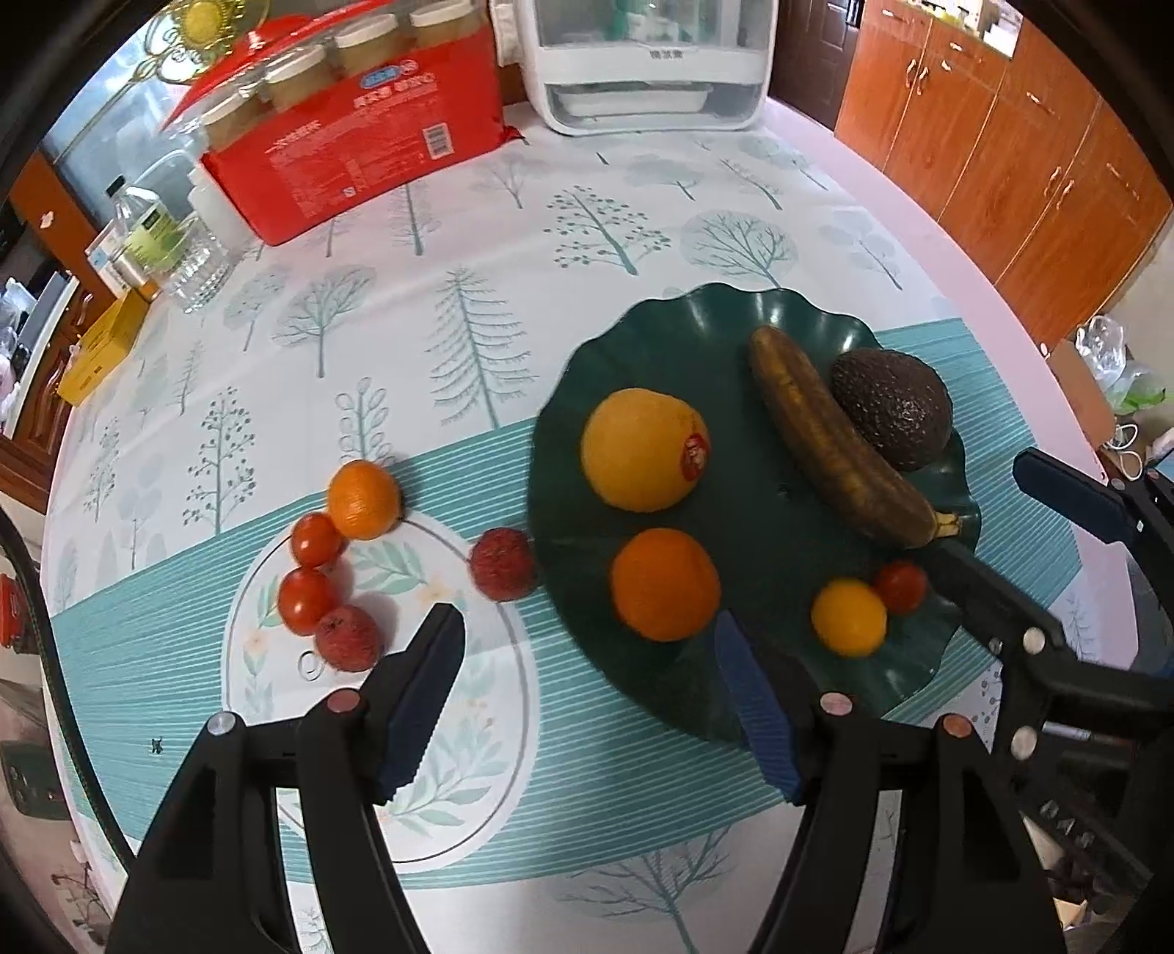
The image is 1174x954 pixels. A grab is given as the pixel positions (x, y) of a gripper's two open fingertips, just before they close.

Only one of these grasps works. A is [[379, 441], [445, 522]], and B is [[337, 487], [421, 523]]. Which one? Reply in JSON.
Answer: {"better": "B", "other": "slips"}

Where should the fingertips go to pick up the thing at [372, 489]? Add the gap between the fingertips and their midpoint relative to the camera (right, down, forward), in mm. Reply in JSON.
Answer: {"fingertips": [[379, 445], [387, 575]], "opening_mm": 75, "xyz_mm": [-107, 5, 221]}

